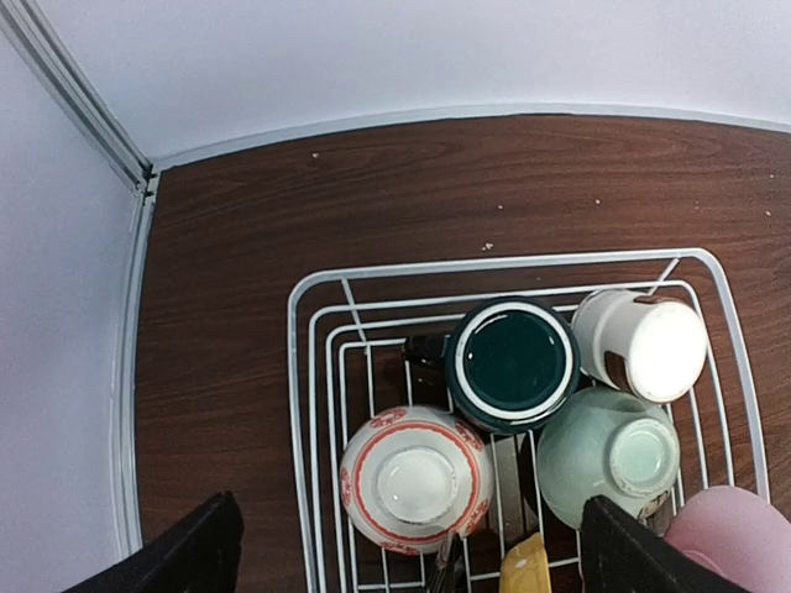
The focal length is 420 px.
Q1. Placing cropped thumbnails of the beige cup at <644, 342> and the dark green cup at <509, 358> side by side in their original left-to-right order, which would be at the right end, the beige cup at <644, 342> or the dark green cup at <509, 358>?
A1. The beige cup.

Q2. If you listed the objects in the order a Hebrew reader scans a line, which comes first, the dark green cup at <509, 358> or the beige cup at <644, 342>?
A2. The beige cup.

